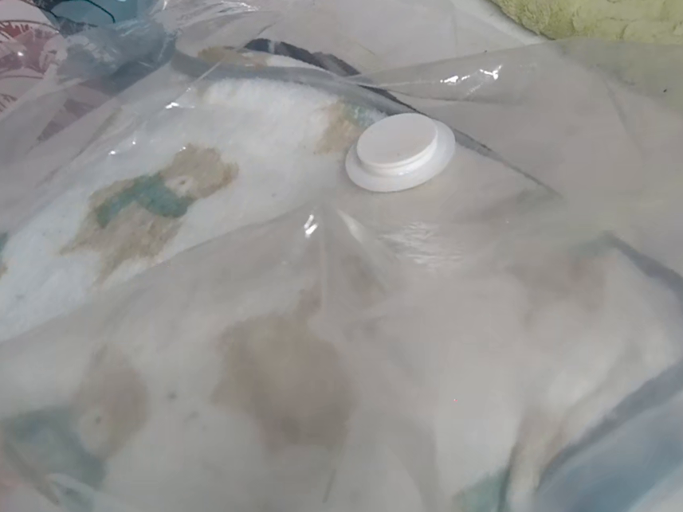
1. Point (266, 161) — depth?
I'd estimate 27.0 centimetres.
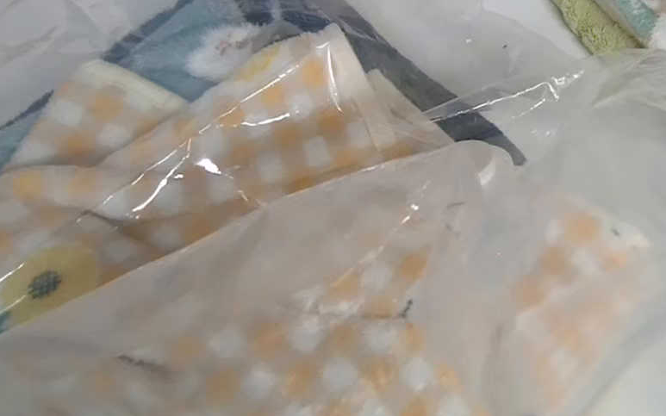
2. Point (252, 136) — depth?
I'd estimate 32.8 centimetres.
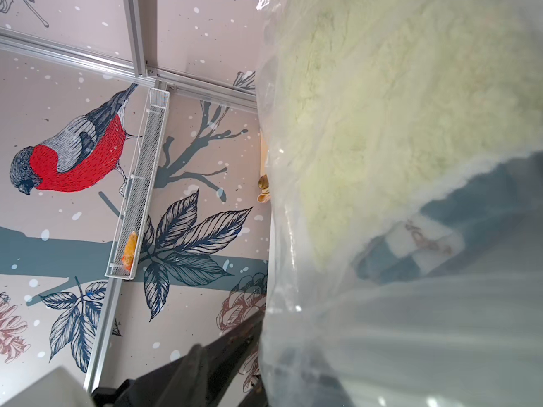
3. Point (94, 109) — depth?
I'd estimate 73.2 centimetres.
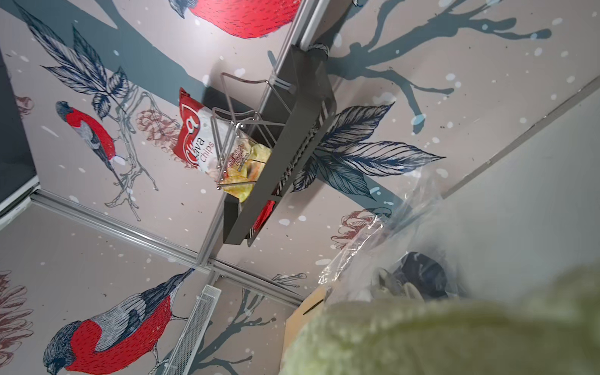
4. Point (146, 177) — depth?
I'd estimate 75.5 centimetres.
